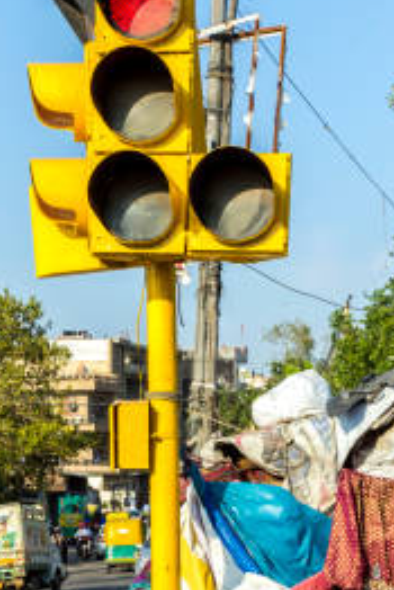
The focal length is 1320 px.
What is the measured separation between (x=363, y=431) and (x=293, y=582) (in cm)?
242

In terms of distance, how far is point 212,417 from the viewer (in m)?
14.5

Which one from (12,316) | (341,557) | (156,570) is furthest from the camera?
(12,316)

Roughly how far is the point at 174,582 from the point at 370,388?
17.6 feet

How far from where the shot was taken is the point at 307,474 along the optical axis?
10.2 meters

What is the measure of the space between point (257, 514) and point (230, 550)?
33 cm

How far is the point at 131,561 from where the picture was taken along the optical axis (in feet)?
136

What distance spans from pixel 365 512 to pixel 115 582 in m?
32.3

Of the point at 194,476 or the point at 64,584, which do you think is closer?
the point at 194,476

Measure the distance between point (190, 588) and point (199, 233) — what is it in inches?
104

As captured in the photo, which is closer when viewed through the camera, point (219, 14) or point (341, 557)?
point (341, 557)

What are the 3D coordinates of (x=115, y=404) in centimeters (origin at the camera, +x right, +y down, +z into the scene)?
(-36, 48, 582)

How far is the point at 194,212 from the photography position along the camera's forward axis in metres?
5.80

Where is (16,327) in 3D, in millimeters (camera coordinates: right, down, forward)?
(-7918, 1441, 58168)

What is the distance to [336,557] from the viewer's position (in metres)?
7.35

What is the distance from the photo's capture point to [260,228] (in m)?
5.79

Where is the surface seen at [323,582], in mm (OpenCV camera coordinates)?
(723, 1639, 7465)

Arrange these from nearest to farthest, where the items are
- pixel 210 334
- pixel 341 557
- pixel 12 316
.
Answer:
1. pixel 341 557
2. pixel 210 334
3. pixel 12 316

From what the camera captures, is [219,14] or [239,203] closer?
[239,203]

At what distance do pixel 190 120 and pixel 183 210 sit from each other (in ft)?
1.35

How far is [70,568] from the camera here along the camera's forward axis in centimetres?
5337

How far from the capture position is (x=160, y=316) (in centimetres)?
607

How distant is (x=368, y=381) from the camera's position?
11.3 meters
